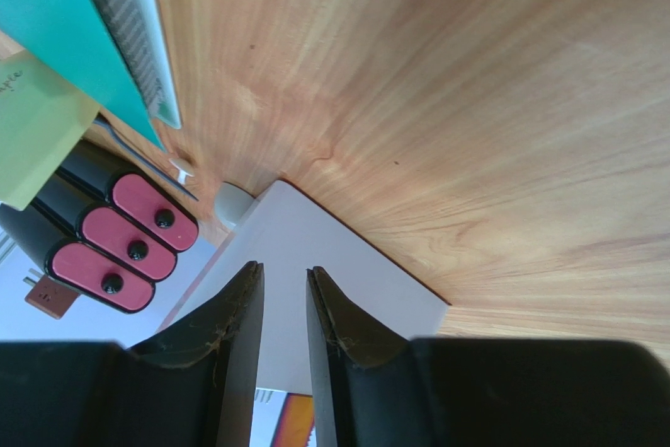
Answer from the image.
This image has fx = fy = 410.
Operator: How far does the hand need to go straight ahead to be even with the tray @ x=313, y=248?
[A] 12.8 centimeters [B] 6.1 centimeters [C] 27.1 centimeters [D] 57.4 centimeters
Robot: [B]
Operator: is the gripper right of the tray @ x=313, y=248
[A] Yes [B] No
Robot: [B]
